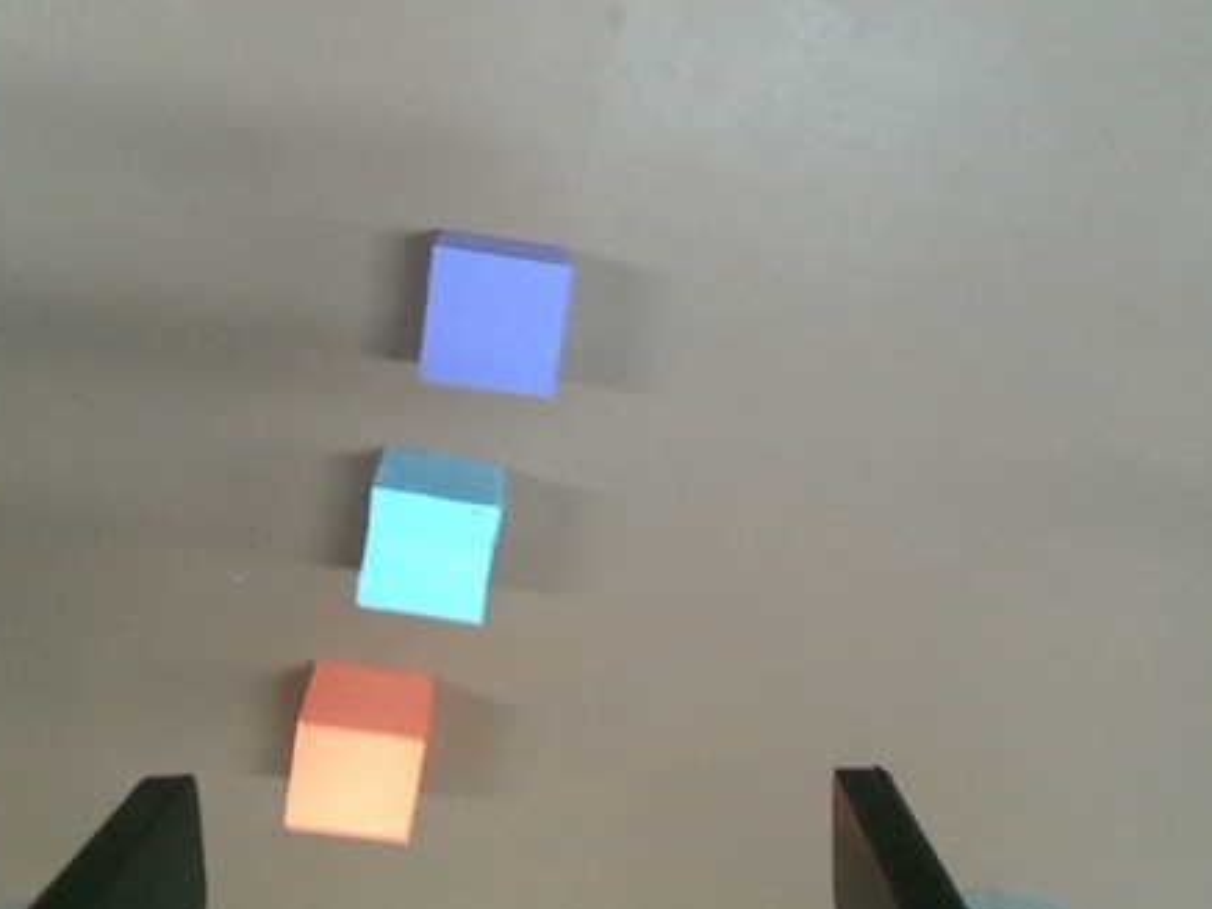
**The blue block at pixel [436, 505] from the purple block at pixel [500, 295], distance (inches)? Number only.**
4.0

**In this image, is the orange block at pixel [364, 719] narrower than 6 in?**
yes

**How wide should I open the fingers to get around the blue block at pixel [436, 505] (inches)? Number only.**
2.3

